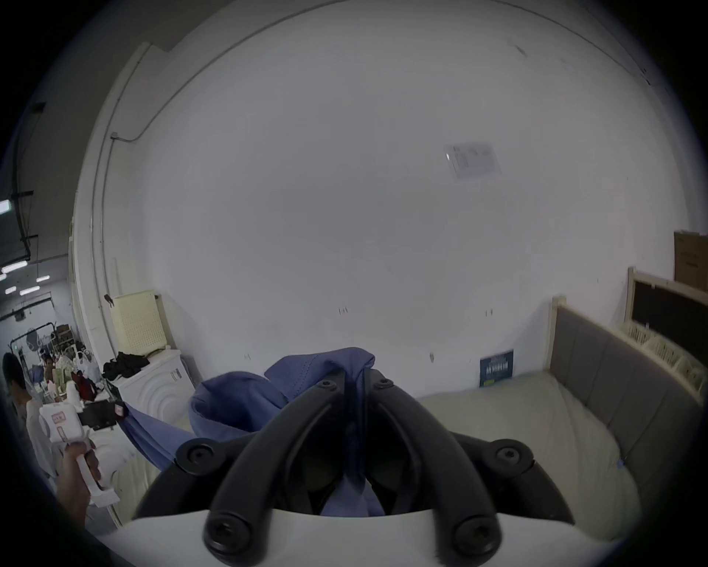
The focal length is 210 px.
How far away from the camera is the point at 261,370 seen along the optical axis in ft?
3.431

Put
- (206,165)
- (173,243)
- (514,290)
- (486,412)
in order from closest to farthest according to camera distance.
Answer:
(486,412) → (514,290) → (206,165) → (173,243)

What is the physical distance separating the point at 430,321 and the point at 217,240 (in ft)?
3.744

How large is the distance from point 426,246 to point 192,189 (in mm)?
1378

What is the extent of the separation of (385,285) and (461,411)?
0.610 m

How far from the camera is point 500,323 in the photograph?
0.752m

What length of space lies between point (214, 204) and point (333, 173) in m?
0.705

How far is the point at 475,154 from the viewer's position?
65.9 centimetres

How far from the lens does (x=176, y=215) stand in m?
1.026

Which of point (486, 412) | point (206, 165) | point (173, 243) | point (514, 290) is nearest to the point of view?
point (486, 412)

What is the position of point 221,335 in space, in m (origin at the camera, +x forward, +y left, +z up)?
(1.076, 0.798, -0.313)

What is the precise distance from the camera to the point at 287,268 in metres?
0.903

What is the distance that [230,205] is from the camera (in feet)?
3.012

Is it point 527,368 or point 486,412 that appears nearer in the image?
point 486,412

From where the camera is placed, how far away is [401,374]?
0.877 m

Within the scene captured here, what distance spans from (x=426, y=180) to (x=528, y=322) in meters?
0.763

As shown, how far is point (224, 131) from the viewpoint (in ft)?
2.813

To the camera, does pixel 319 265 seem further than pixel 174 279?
No

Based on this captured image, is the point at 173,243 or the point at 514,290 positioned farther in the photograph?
the point at 173,243

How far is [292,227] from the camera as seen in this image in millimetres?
867

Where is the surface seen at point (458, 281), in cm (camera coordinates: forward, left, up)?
(76.7, -41.3, 1.0)

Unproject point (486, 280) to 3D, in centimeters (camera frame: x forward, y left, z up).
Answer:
(74.1, -53.6, 1.2)

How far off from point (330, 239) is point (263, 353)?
703 mm
